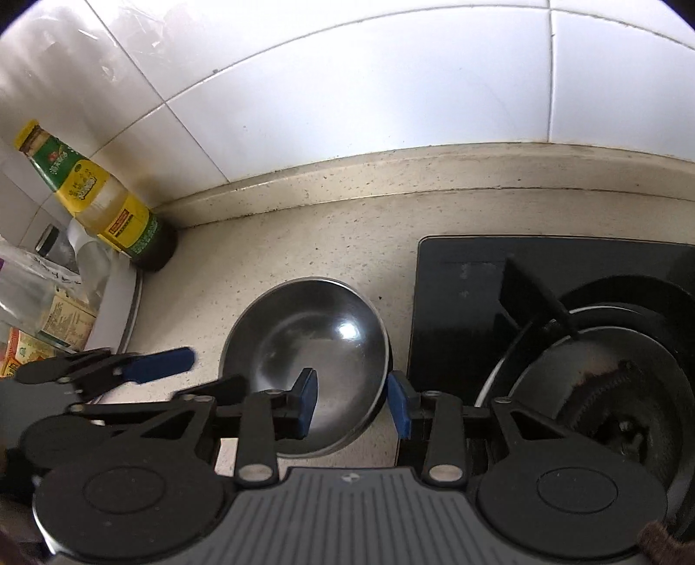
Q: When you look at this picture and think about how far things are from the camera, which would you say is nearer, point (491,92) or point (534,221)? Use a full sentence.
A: Between point (491,92) and point (534,221), the one more in the foreground is point (491,92).
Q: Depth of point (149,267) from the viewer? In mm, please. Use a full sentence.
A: Judging by eye, point (149,267) is 357 millimeters from the camera.
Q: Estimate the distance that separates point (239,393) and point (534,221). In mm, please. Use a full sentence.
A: A string stretched from point (239,393) to point (534,221) would measure 252 millimeters.
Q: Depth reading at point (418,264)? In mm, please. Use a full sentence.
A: The distance from the camera to point (418,264) is 246 millimeters.
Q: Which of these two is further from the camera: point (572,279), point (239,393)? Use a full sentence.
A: Between point (572,279) and point (239,393), the greater distance from the camera belongs to point (572,279).
